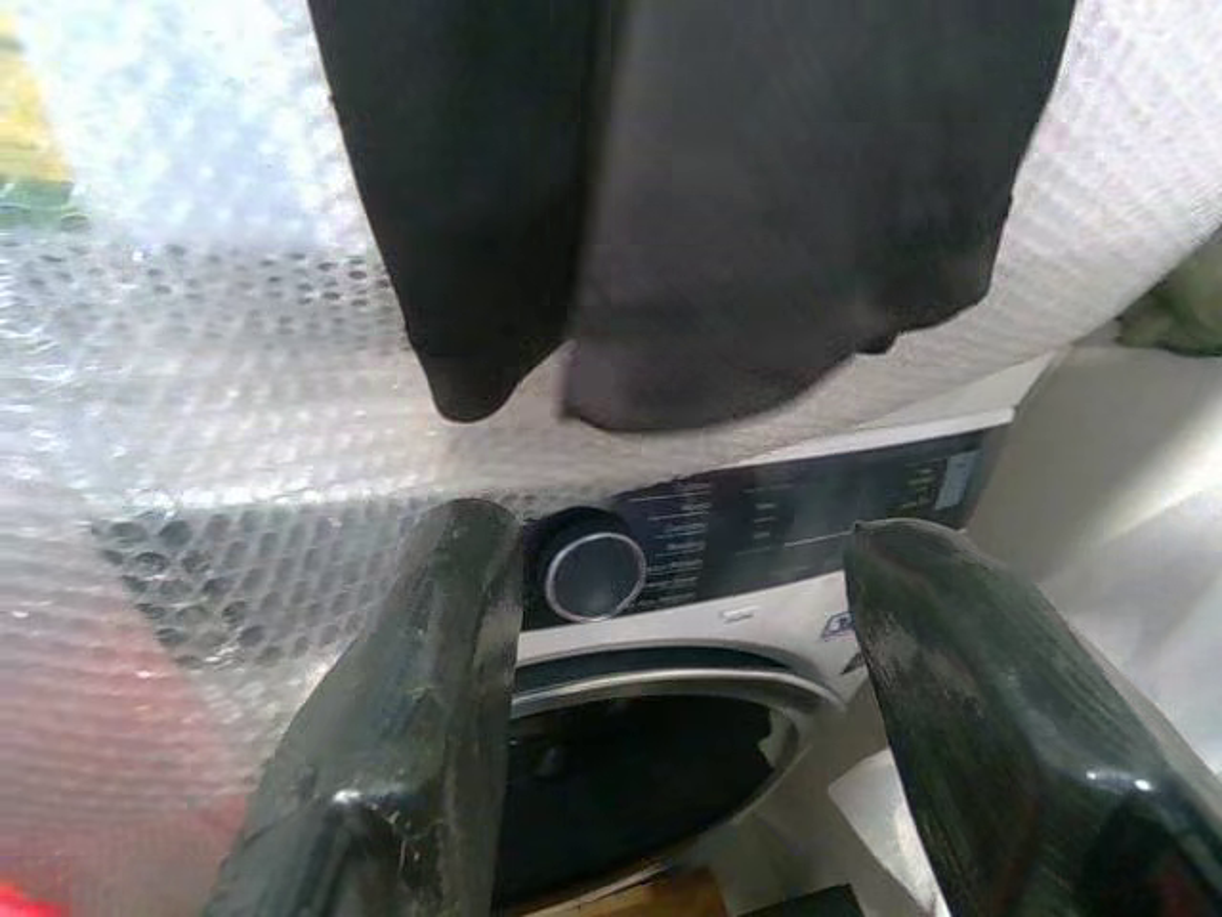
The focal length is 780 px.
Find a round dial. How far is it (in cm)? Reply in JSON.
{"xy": [592, 564], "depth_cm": 35.2}
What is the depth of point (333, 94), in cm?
15.2
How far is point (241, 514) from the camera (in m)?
0.217
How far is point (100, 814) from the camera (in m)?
0.255
